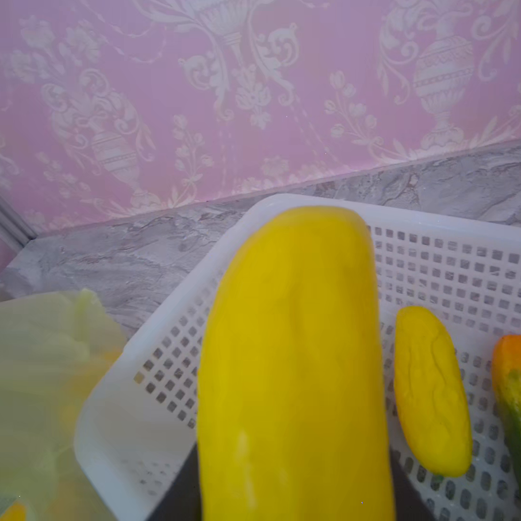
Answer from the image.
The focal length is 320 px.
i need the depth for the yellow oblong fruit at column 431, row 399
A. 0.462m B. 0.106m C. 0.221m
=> C. 0.221m
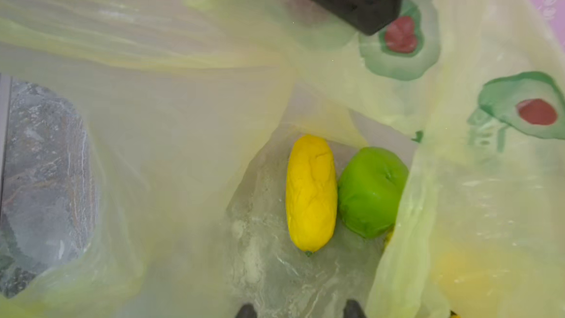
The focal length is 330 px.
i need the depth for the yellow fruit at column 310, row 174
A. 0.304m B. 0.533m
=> A. 0.304m
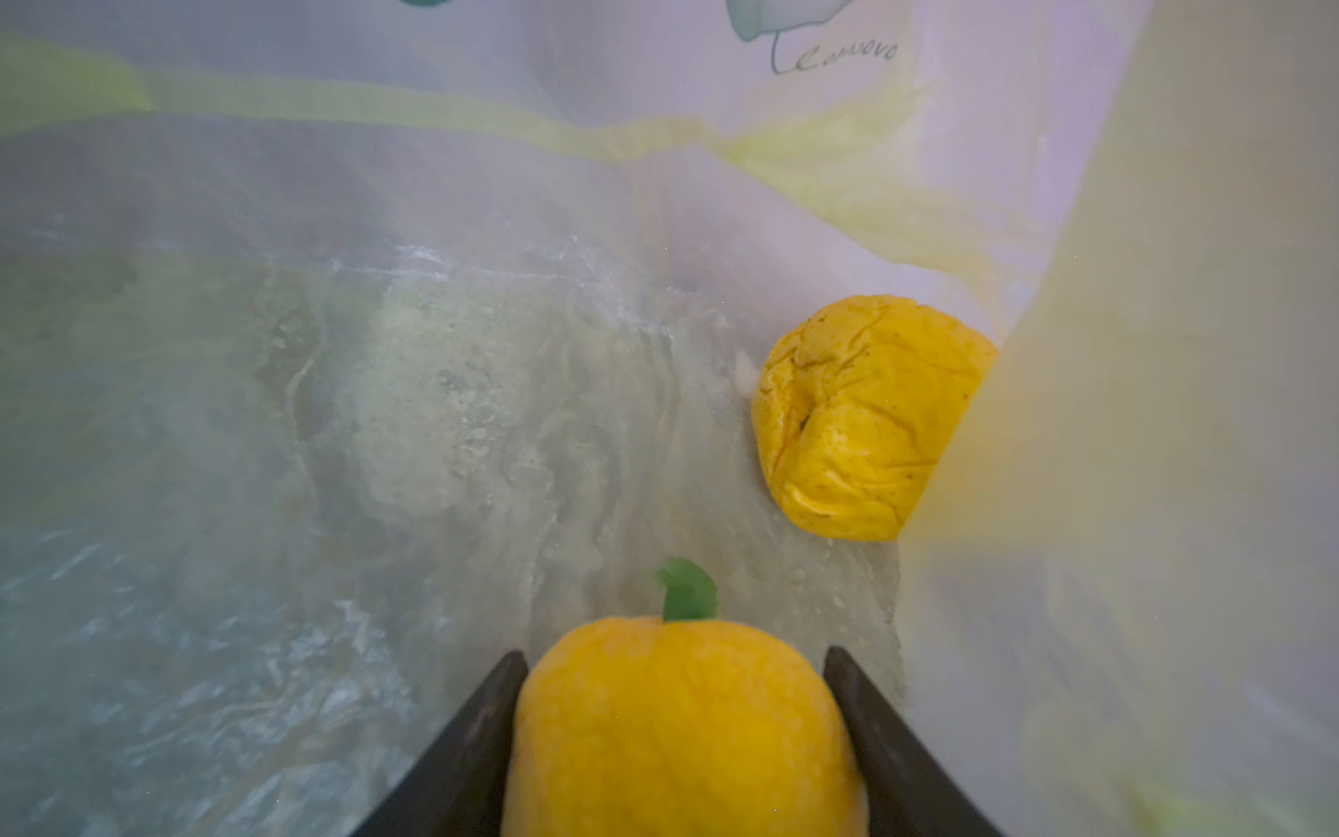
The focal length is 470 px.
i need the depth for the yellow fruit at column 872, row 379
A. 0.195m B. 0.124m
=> B. 0.124m
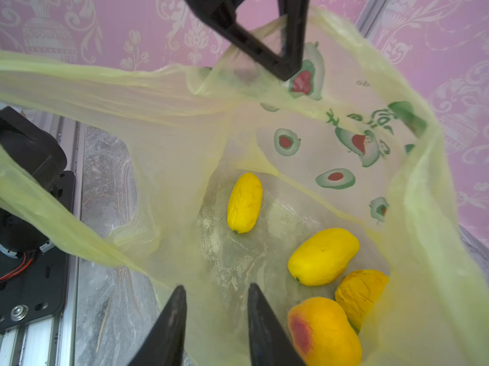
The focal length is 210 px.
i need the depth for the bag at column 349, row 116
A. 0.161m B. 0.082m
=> A. 0.161m
